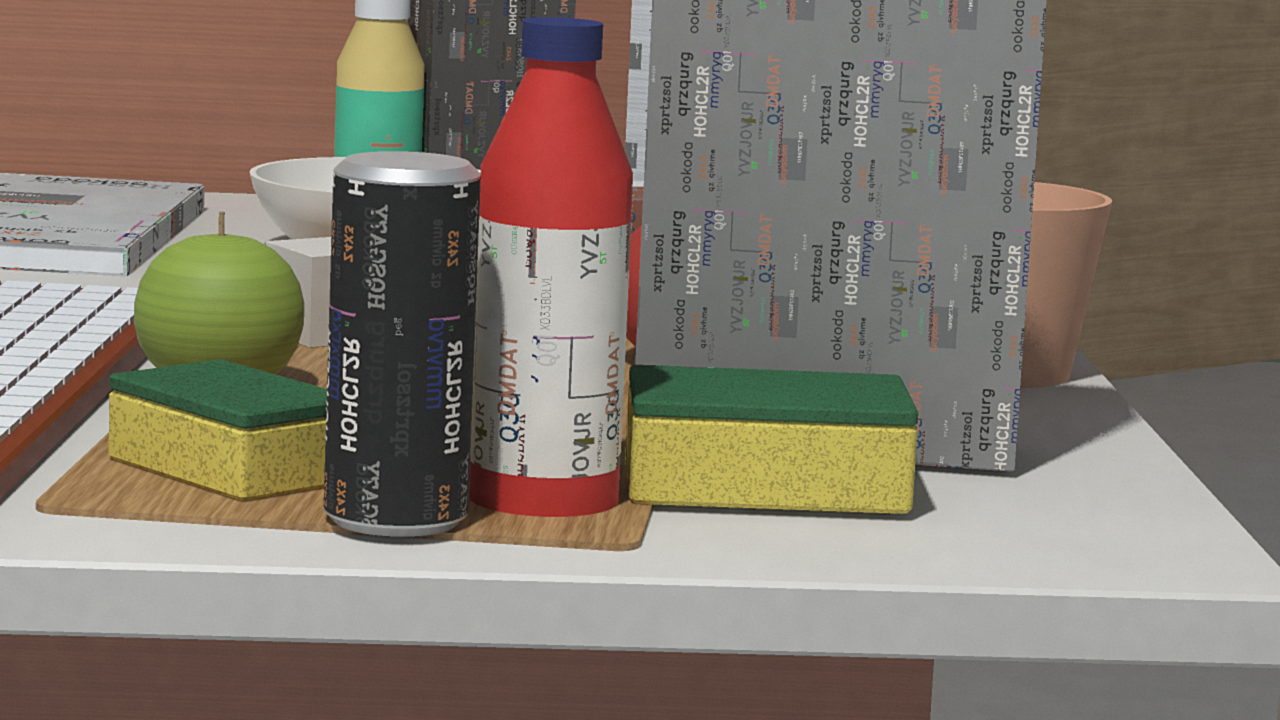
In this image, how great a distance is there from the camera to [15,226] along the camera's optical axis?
71.97 inches

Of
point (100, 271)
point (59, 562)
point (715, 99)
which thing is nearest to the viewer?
point (59, 562)

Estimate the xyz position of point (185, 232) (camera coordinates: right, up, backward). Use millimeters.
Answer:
(-245, 69, -1925)

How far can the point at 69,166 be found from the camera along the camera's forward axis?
6.948 feet

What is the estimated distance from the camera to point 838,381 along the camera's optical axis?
1.40m

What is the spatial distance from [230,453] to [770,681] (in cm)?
92.4

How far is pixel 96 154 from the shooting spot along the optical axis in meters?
2.12

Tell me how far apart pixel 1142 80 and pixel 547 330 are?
4790 mm

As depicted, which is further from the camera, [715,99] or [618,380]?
[715,99]

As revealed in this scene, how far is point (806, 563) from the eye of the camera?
129.1cm

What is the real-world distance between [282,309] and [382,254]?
237 mm

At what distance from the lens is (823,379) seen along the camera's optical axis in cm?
140.2

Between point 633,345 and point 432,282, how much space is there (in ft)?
1.30

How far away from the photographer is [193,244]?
1499 millimetres

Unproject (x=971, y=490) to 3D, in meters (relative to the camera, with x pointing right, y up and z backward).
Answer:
(0.132, -0.052, -1.415)

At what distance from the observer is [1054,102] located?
5883 millimetres

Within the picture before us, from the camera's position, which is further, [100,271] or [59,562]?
[100,271]

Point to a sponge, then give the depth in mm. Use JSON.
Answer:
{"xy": [220, 428], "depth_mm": 1333}
